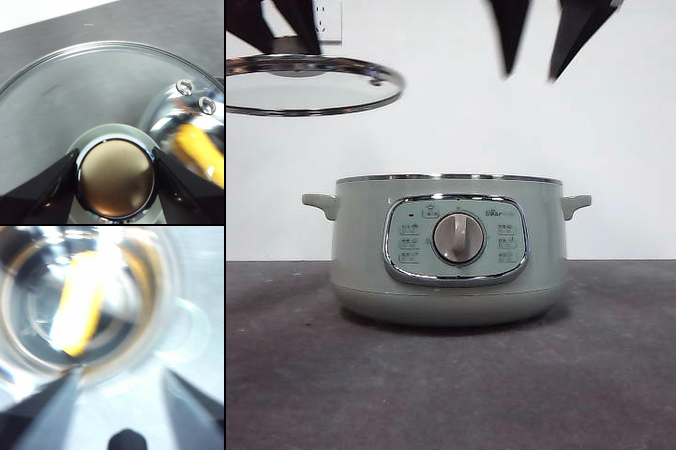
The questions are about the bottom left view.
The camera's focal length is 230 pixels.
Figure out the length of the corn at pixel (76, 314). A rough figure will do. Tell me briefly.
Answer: I'd put the corn at pixel (76, 314) at 6 inches.
